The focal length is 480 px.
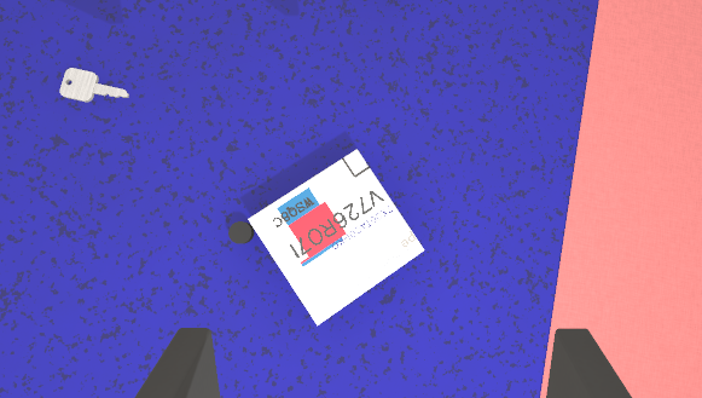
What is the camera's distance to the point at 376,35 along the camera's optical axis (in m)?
0.359

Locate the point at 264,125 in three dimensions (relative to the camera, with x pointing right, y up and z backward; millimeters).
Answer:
(-62, 53, -349)

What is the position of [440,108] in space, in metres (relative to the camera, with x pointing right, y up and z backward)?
(0.067, 0.068, -0.357)

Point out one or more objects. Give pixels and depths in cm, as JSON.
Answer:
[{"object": "cap", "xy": [241, 232], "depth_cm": 32.8}, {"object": "box", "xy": [336, 236], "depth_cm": 31.6}, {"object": "key", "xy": [86, 86], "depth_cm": 34.0}]

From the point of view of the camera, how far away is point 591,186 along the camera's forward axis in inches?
39.17

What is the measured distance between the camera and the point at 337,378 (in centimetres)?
33.7

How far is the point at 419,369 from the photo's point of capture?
341 mm

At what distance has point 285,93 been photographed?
0.351m

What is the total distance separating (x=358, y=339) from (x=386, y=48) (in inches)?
8.33

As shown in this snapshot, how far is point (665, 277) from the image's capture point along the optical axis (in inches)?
38.91

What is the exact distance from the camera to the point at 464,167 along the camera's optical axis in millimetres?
355

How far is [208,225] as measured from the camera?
341 millimetres
